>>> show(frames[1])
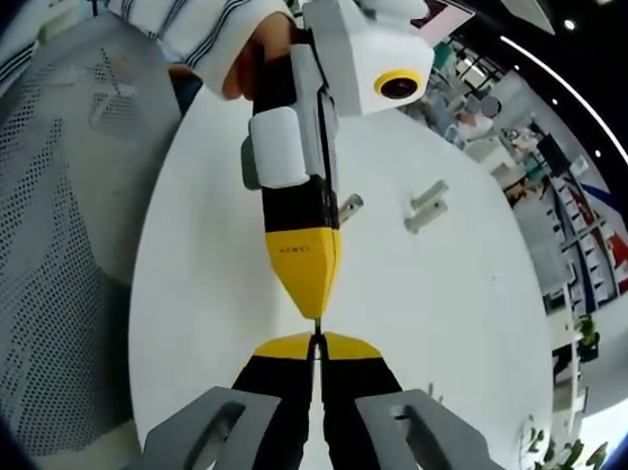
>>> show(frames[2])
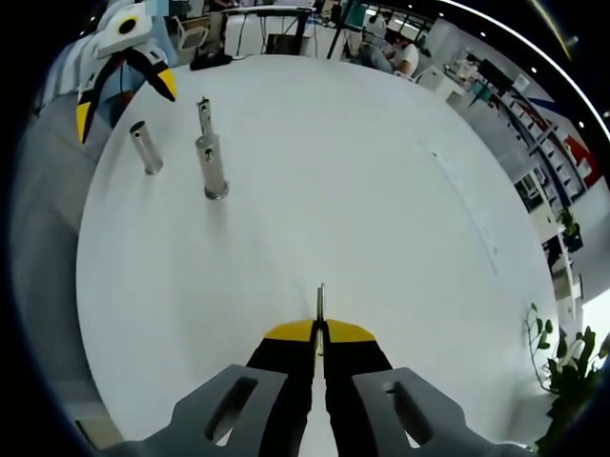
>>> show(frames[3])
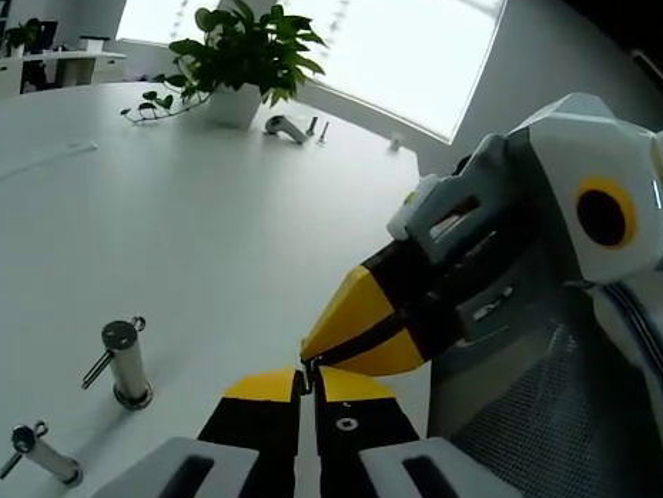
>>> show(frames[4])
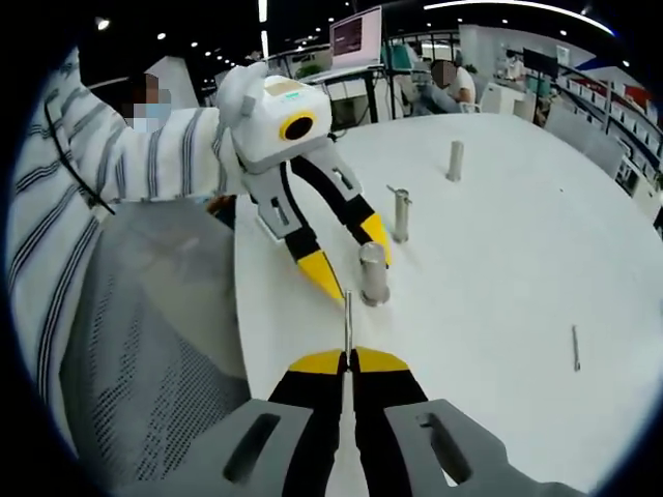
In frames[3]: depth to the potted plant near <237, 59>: 23.0 in.
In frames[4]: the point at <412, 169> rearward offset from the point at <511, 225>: 4.7 in.
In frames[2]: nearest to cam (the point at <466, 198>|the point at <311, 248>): The point at <311, 248>.
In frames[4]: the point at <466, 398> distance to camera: 4.8 in.
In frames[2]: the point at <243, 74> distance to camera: 12.4 in.
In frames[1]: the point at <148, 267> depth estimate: 6.1 in.
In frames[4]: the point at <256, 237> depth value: 11.4 in.
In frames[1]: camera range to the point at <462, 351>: 10.3 in.
